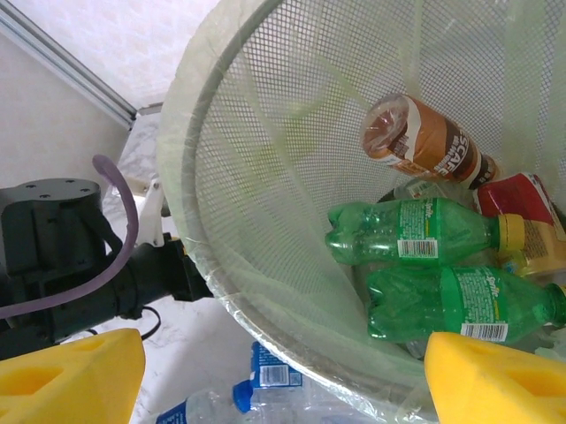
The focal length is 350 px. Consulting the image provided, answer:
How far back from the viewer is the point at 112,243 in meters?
0.284

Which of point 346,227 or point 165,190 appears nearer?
point 165,190

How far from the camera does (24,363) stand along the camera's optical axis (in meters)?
0.071

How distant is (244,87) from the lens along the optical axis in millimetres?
227

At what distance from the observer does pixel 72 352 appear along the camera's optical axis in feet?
0.249

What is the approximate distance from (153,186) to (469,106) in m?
0.302

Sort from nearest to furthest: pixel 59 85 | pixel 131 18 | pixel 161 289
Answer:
pixel 161 289, pixel 131 18, pixel 59 85

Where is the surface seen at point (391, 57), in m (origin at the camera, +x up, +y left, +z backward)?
(0.123, -0.085, -0.270)

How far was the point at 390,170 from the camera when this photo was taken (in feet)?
1.269

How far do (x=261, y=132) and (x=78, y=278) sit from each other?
0.179 meters

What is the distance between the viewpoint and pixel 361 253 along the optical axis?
0.980 ft

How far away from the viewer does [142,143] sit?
2.385 feet

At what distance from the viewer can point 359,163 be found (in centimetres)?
35.6

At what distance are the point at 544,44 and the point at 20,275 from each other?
15.33 inches

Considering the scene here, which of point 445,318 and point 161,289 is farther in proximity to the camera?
point 161,289

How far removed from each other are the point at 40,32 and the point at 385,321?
77.6 centimetres

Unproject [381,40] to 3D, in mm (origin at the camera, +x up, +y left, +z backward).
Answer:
(130, -74, -257)
